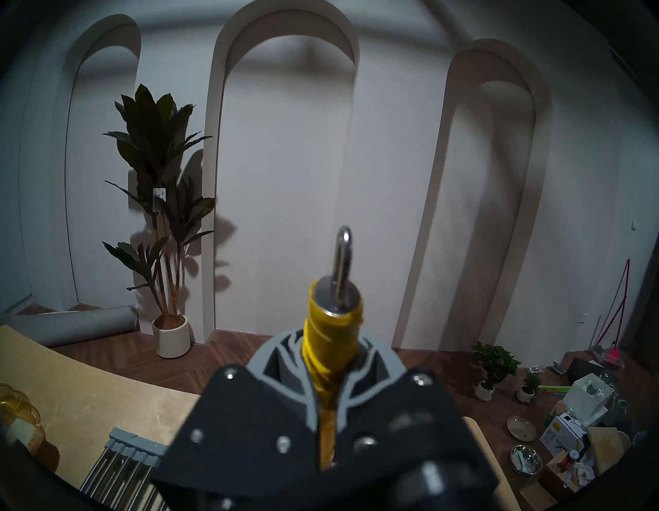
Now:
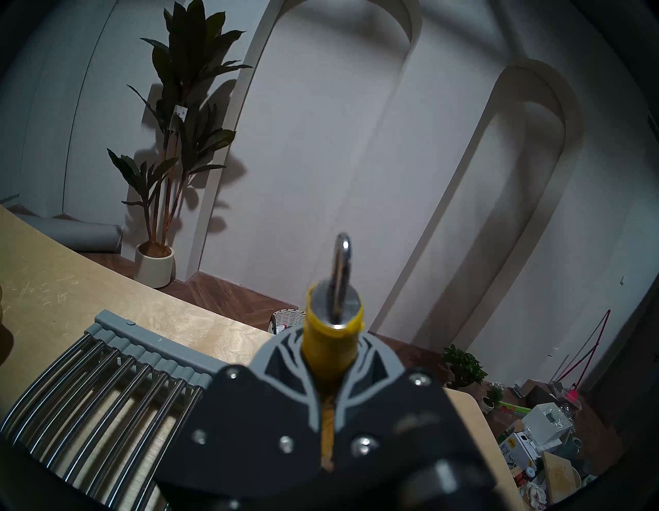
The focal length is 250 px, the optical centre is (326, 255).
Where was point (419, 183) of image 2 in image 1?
[399, 197]
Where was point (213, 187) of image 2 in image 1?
[208, 250]
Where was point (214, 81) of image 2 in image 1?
[183, 156]
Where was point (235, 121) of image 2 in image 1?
[213, 185]
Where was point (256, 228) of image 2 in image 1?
[258, 277]
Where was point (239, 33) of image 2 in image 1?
[191, 108]
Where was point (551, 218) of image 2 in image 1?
[542, 191]
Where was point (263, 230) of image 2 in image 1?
[266, 277]
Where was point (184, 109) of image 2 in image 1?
[163, 190]
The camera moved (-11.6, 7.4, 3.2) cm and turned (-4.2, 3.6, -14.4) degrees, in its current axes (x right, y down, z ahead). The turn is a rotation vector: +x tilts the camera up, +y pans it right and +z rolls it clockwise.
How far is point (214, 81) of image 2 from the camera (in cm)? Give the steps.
In image 1: (183, 156)
Lens distortion: too large to triangulate
Depth ≈ 118.3 cm
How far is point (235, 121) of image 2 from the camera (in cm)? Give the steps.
In image 1: (213, 185)
Lens distortion: too large to triangulate
Depth ≈ 140.9 cm
